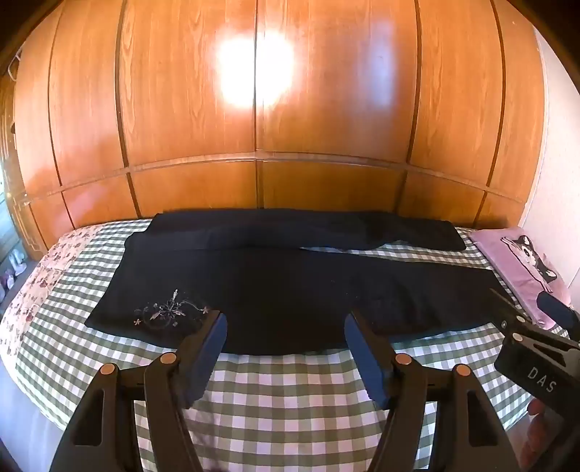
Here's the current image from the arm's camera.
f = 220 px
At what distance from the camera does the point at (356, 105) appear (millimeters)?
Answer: About 412 mm.
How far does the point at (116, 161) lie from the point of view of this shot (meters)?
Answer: About 0.463 m.
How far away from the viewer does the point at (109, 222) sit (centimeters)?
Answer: About 57.9 cm.
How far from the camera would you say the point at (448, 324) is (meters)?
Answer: About 0.268 m.
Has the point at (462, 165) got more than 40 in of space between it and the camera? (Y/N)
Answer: N.
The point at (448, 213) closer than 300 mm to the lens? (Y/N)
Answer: N.
